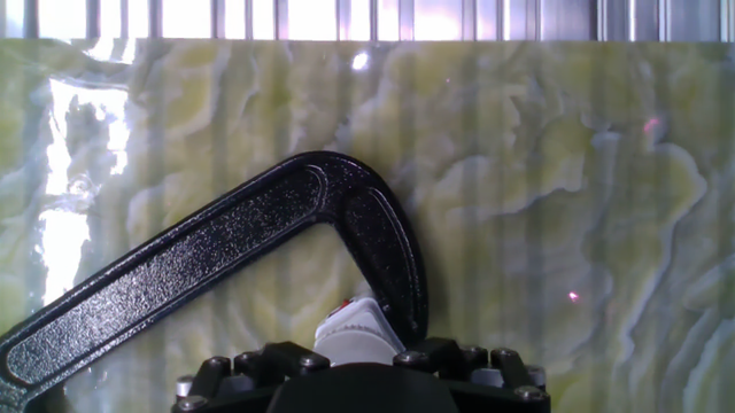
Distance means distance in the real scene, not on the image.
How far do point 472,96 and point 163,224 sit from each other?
0.212m

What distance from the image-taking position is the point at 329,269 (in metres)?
0.331

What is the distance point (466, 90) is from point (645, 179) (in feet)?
0.412

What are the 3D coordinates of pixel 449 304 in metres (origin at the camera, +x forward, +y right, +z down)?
(0.329, 0.050, 0.065)

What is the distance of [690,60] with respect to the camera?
1.072 feet

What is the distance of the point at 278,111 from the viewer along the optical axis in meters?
0.330

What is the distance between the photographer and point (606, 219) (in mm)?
327

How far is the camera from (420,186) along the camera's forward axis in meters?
0.329

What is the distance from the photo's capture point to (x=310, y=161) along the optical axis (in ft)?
1.037

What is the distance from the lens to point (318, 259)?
13.03 inches

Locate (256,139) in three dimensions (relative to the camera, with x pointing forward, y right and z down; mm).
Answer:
(330, -73, -40)

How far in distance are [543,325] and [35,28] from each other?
0.374 metres

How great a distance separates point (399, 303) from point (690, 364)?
190mm

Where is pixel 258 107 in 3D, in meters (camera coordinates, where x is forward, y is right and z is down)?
(0.330, -0.071, -0.060)

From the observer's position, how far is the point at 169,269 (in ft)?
1.043

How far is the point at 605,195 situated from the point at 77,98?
33.9cm

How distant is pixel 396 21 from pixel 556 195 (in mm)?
150

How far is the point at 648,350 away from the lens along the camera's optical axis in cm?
32.8
